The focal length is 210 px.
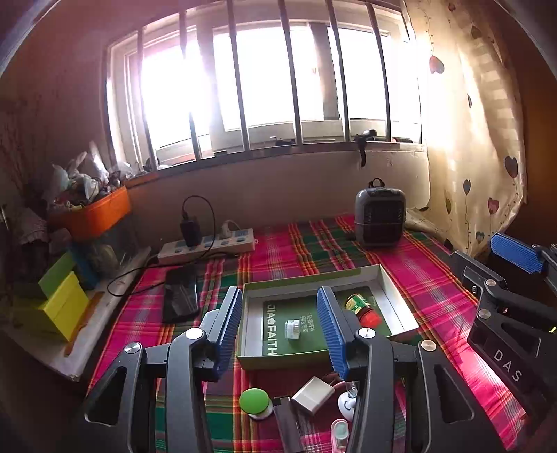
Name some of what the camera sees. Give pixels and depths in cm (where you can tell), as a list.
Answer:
- plaid cloth (418, 275): 35.2 cm
- power strip (206, 243): 51.9 cm
- red-capped bottle (362, 307): 27.8 cm
- shallow green box (400, 307): 27.4 cm
- black phone (181, 294): 37.6 cm
- black strip (287, 423)

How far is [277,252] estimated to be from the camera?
49.2 cm

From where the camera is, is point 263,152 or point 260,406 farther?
point 263,152

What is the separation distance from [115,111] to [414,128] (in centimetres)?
100.2

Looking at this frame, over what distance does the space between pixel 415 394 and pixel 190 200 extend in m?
0.612

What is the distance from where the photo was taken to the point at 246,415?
18.6cm

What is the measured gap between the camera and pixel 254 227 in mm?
617

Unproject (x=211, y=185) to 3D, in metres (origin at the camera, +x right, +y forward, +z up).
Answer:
(-0.180, 0.554, 0.138)

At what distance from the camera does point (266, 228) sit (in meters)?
0.606

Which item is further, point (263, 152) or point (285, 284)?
point (263, 152)

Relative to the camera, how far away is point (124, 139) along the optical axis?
21.12 inches

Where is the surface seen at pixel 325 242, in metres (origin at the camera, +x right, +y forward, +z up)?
(0.115, 0.512, -0.013)

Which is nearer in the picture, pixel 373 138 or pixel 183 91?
pixel 183 91

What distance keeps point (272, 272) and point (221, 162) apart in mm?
321

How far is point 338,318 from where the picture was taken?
8.7cm

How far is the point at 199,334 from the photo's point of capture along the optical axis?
2.91 inches

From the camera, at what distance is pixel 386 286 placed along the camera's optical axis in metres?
0.323

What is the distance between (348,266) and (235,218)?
33.8cm
